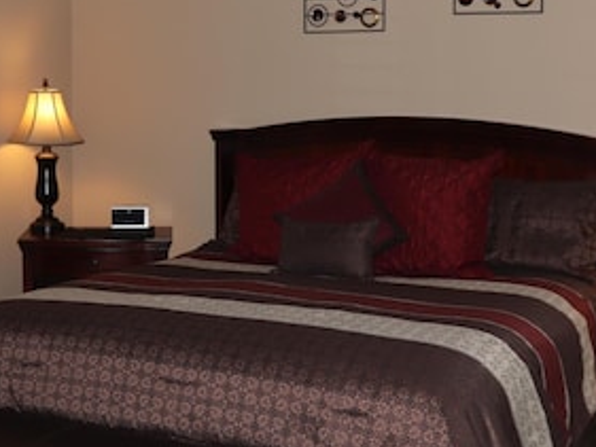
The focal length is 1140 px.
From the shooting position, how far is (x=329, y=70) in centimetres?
510

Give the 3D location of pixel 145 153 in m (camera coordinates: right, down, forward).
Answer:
(-0.74, -0.34, 5.52)

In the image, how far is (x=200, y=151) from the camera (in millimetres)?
5400

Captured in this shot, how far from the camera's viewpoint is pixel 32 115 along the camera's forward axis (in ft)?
16.9

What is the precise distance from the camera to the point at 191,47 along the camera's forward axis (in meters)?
5.36

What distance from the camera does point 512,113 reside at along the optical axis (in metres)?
4.78

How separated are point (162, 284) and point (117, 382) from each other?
2.49 ft

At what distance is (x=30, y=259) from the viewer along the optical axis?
200 inches

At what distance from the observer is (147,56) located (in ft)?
17.9

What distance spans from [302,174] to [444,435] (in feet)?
6.44

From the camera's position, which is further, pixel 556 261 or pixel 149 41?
pixel 149 41

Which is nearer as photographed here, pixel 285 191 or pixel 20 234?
pixel 285 191

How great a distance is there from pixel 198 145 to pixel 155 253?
0.67m

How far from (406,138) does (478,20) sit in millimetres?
579

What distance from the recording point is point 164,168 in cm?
548

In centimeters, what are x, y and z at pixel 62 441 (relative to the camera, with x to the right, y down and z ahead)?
(-62, 57, 298)

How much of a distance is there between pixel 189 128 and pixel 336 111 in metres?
0.75

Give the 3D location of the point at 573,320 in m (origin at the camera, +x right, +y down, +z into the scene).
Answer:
(0.91, 0.32, 3.82)

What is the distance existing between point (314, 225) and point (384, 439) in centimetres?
150

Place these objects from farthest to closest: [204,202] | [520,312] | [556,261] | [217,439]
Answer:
1. [204,202]
2. [556,261]
3. [520,312]
4. [217,439]

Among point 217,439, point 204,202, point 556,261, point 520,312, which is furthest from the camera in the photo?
point 204,202

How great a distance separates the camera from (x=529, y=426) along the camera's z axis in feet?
10.4

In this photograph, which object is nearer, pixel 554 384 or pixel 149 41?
pixel 554 384
